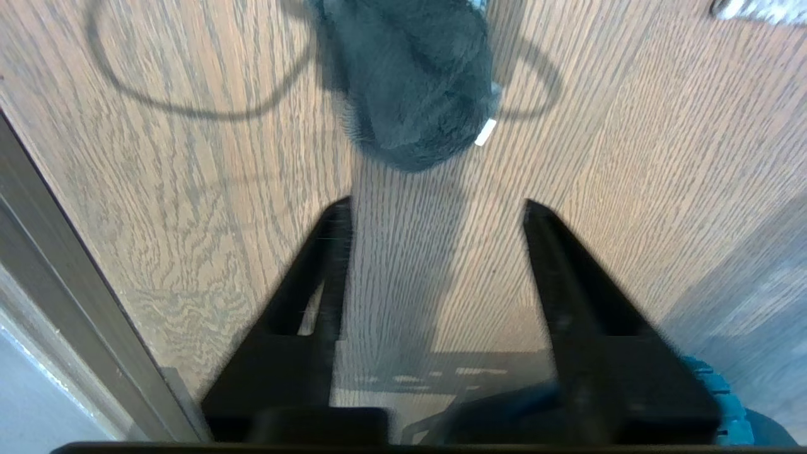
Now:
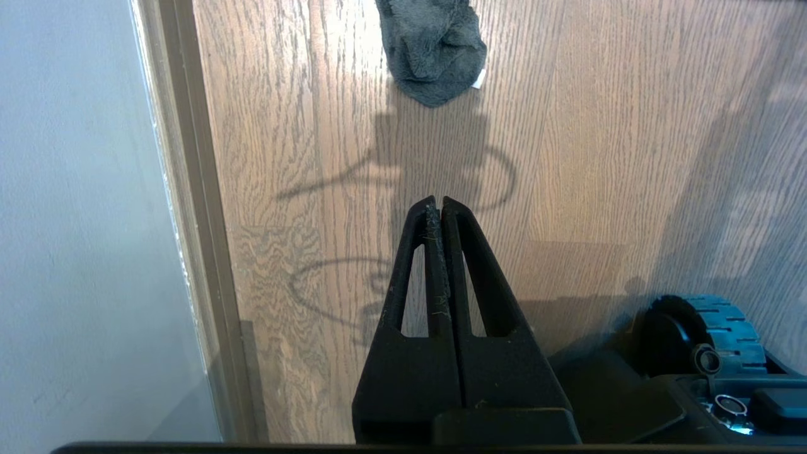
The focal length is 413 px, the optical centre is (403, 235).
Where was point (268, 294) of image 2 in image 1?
[190, 347]
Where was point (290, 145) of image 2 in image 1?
[187, 206]
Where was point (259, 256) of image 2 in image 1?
[170, 316]
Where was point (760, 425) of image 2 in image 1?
out of view
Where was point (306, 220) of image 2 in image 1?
[227, 285]
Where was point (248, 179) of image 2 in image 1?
[131, 243]
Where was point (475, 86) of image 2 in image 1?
[476, 143]
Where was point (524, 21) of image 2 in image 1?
[572, 56]
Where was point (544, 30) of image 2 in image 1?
[600, 72]
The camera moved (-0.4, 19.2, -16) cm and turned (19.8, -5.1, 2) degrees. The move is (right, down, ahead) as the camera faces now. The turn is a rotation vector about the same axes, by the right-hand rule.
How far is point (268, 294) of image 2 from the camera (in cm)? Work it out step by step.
In image 1: (190, 347)
Lens distortion: small
Corrected for the turn = (190, 347) rotated by (-19.8, 5.1, -2) degrees = (210, 522)
Disparity in y = 522 - 294 = 228 px
Pixels from centre = 522 - 235 = 287 px
Depth = (focal length · move down - pixels from centre · move ahead) / disparity = (413 · 19.2 - 287 · (-16)) / 228 = (7929.6 - (-4592)) / 228 = 12521.6 / 228 = 54.9 cm
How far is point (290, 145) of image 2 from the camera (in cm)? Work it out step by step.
In image 1: (187, 206)
Lens distortion: small
Corrected for the turn = (187, 206) rotated by (-19.8, 5.1, -2) degrees = (226, 357)
Disparity in y = 357 - 145 = 212 px
Pixels from centre = 357 - 235 = 122 px
Depth = (focal length · move down - pixels from centre · move ahead) / disparity = (413 · 19.2 - 122 · (-16)) / 212 = (7929.6 - (-1952)) / 212 = 9881.6 / 212 = 46.6 cm
